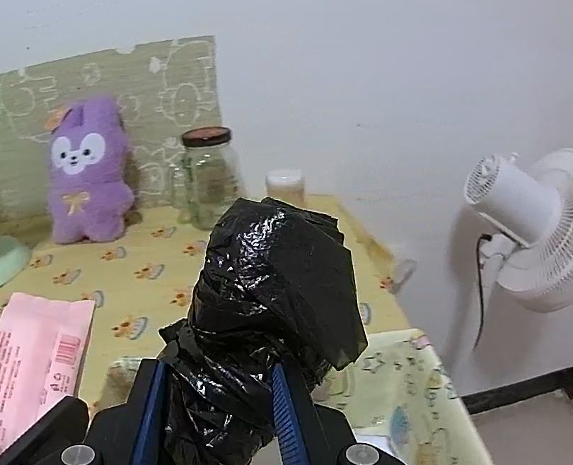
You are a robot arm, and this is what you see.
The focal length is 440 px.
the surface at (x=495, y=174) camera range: 62 centimetres
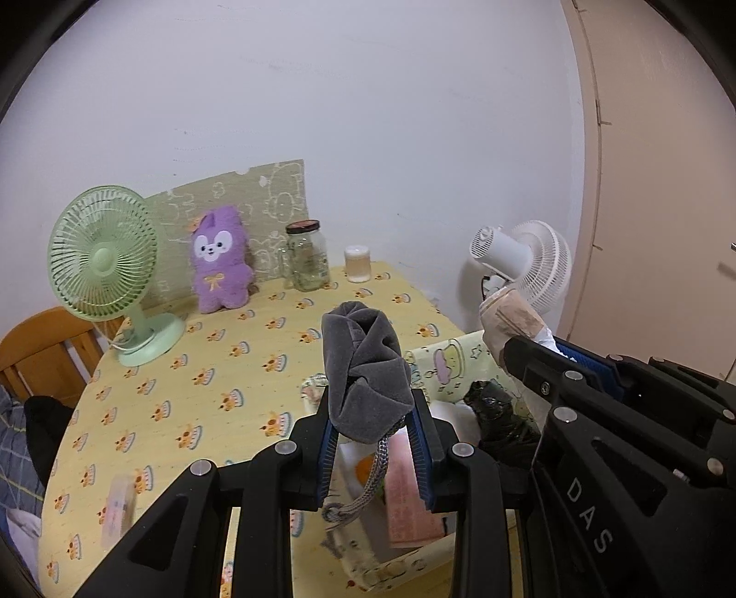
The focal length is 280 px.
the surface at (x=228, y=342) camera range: 44 centimetres
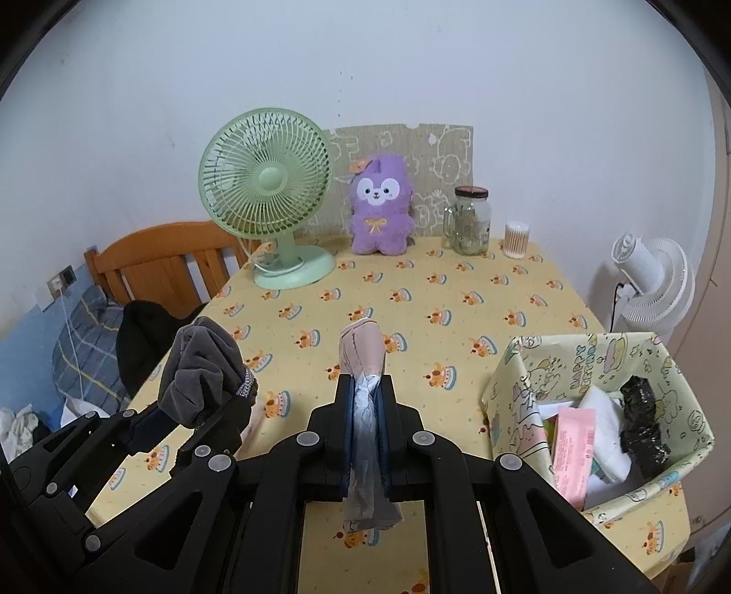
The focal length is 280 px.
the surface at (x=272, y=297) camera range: 49 centimetres
